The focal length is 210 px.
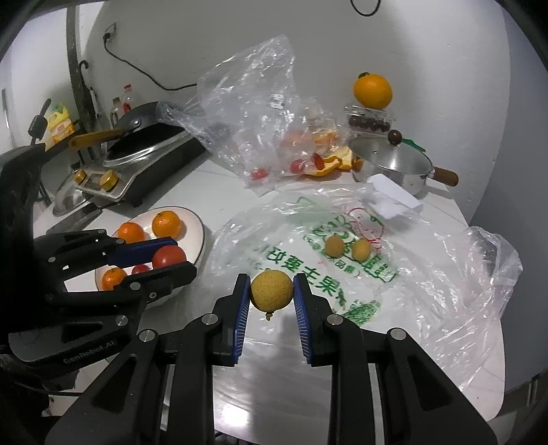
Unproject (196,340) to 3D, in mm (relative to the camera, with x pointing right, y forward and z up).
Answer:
(-27, 64, -42)

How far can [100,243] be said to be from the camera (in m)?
0.13

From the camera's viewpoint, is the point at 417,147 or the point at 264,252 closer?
the point at 264,252

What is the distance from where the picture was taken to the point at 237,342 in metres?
0.07

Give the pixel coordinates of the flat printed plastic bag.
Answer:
(308,270)

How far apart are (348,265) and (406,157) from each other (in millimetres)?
244

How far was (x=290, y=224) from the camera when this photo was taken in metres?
0.28

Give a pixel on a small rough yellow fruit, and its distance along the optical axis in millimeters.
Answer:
[272,290], 111 millimeters

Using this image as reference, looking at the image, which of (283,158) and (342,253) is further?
(283,158)

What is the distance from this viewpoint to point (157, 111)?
43.2 centimetres

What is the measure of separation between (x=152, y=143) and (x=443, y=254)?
0.59 metres

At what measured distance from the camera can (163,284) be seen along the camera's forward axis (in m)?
0.12

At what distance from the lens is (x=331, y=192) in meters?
0.26

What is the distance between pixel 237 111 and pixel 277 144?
9.7cm

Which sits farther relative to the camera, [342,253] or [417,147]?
[417,147]

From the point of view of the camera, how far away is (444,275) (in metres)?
0.20

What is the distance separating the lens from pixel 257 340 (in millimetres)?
181

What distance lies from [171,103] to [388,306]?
0.62 meters

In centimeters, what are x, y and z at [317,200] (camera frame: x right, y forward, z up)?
(6.1, 27.3, 3.1)
